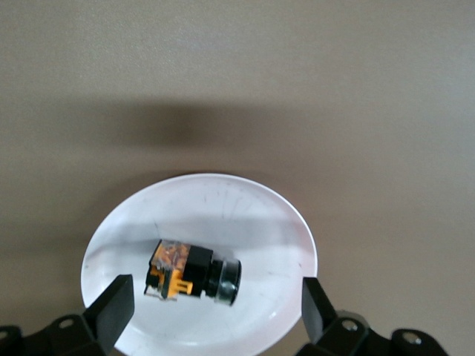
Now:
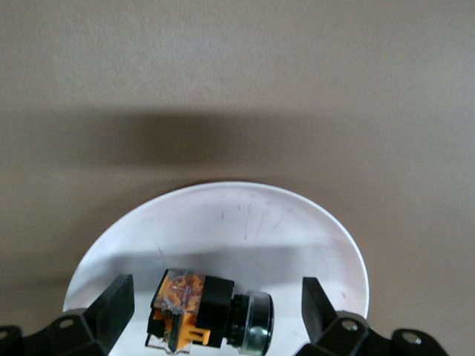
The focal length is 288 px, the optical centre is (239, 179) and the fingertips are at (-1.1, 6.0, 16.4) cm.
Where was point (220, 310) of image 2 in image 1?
[201, 269]
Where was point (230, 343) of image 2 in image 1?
[207, 294]
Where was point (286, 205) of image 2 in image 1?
[255, 192]
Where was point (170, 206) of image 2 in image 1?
[164, 190]
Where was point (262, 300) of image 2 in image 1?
[233, 264]
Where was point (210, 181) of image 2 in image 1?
[196, 172]
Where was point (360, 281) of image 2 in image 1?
[311, 253]
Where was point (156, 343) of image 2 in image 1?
[152, 292]
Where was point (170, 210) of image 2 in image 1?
[164, 193]
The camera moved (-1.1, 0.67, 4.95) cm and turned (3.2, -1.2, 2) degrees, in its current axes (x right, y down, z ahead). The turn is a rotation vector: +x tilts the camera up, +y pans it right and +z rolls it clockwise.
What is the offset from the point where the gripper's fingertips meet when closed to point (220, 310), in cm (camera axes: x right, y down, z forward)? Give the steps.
Same point in image 1: (201, 269)
Lens distortion: small
Without the rotation = (201, 269) rotated by (-3.2, 1.2, -2) degrees = (210, 288)
Shift in y = 288 - 310 = -22 px
Pixels from centre = 288 - 179 = 109 px
Depth = (focal length * move down - pixels from centre * move ahead) / shift = (288 * 0.67 - 109 * 4.95) / (-22) = (192.96 - 539.55) / (-22) = -346.59 / (-22) = 15.8 cm
Right of the camera = (x - centre x) * depth / focal length = (220 - 239) * 15.8 / 288 = -1.0 cm
Down from the camera = (y - centre y) * depth / focal length = (310 - 179) * 15.8 / 288 = 7.2 cm
Offset = (right, down, depth) - fingertips = (-1.0, 7.2, 15.8) - (-1.1, 6.0, 16.4) = (0.1, 1.2, -0.6) cm
Between the fingers? maybe
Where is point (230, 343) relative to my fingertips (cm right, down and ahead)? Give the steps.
Same point in image 1: (207, 294)
Lens distortion: small
Without the rotation = (207, 294) rotated by (-3.2, 1.2, -2) degrees = (217, 314)
Shift in y = 314 - 343 = -29 px
Pixels from centre = 314 - 179 = 135 px
Depth = (focal length * move down - pixels from centre * move ahead) / shift = (288 * 0.67 - 135 * 4.95) / (-29) = (192.96 - 668.25) / (-29) = -475.29 / (-29) = 16.4 cm
Right of the camera ~ -0.5 cm
Down from the camera ~ 9.5 cm
Offset = (right, down, depth) - fingertips = (-0.5, 9.5, 16.4) - (-1.1, 6.0, 16.4) = (0.6, 3.5, 0.0) cm
Between the fingers? no
